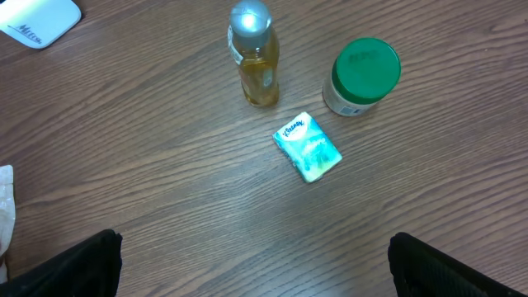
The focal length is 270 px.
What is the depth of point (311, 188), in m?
0.343
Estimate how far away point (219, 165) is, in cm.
35.2
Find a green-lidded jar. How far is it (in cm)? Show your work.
Position in the image: (362, 74)
Opposite edges: (339, 56), (381, 98)
Apparent span = sqrt((381 - 339)**2 + (98 - 56)**2) = 59 px
Real span ~ 6.0 cm
Depth = focal length * real span / apparent span = 270 * 6.0 / 59 = 27.5 cm
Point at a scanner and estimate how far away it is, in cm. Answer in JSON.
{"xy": [37, 19], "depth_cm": 34.6}
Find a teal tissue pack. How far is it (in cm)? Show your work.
Position in the image: (308, 148)
Opposite edges: (288, 123), (326, 172)
Apparent span = sqrt((326 - 288)**2 + (172 - 123)**2) = 62 px
Real span ~ 7.4 cm
Depth = focal length * real span / apparent span = 270 * 7.4 / 62 = 32.2 cm
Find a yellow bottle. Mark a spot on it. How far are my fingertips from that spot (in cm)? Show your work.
Where the fingertips would meet: at (261, 245), depth ~ 9.5 cm
Yellow bottle: at (253, 57), depth ~ 22.7 cm
Ahead = object depth - fingertip depth = 22.7 - 9.5 = 13.2 cm
Right of the fingertips ~ -0.7 cm
Down from the fingertips ~ -11.1 cm
Straight-line distance = sqrt(ahead**2 + right**2 + down**2) = sqrt(13.2**2 + (-0.7)**2 + (-11.1)**2) = 17.3 cm
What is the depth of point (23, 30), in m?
0.347
